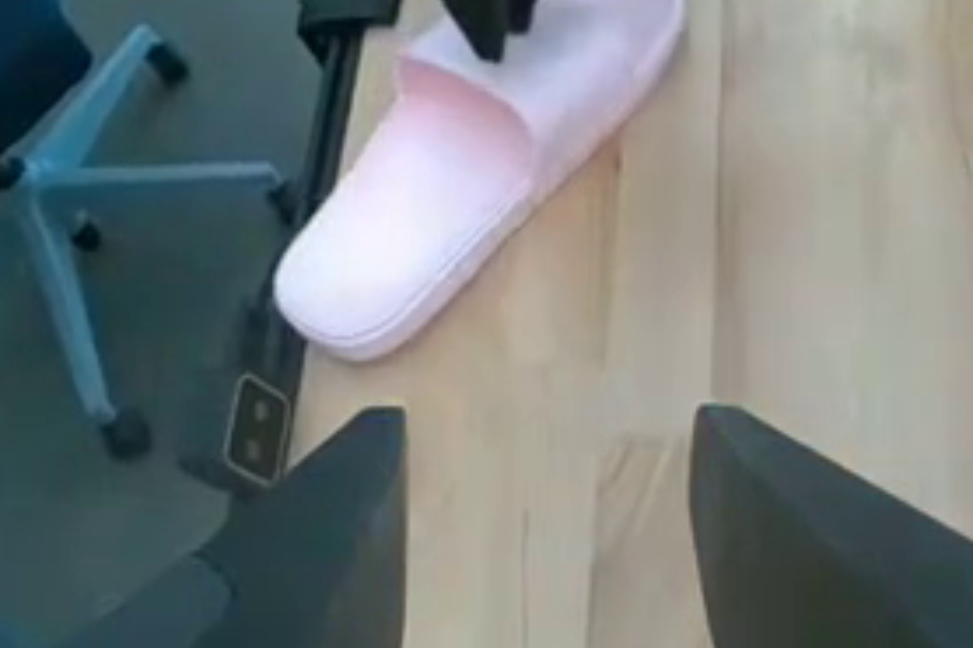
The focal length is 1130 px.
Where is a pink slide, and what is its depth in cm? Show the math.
Location: (491, 131)
Opposite edges: (396, 63), (538, 203)
Span in pixels = √((538 - 396)² + (203 - 63)²) = 199 px
Real span ≈ 10.0 cm
Distance from the camera = focal length × real span / span in pixels = 1130 × 10.0 / 199 = 56.8 cm
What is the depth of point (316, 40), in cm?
65.7
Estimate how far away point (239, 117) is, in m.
1.748
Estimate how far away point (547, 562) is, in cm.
47.4
